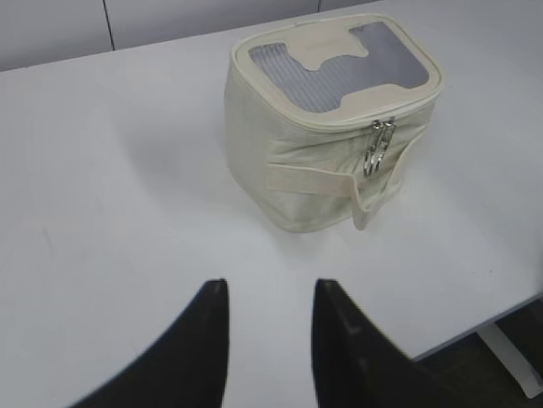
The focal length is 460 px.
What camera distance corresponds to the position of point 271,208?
46.4 centimetres

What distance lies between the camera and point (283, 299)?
1.345ft

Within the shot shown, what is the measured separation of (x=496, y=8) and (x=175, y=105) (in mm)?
661

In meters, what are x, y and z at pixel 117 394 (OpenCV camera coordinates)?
(-0.023, 0.028, 0.069)

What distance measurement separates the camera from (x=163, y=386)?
72mm

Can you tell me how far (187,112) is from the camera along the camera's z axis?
594 millimetres

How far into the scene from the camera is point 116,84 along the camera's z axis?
627 millimetres

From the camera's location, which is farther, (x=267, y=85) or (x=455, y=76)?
(x=455, y=76)

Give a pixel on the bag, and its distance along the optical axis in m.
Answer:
[330,128], 0.361 m

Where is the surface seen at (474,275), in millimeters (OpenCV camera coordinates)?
(190, 67, 442)

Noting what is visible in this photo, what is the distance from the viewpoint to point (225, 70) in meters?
0.670

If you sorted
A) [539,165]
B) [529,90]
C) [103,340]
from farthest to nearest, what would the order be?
[529,90] → [539,165] → [103,340]

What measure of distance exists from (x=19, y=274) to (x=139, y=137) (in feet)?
0.696

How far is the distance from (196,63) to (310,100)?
1.180 feet

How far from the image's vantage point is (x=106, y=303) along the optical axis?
1.296 ft

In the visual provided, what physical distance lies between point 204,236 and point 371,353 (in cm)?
37.8

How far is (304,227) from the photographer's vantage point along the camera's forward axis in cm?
46.2

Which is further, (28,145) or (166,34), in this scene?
(166,34)
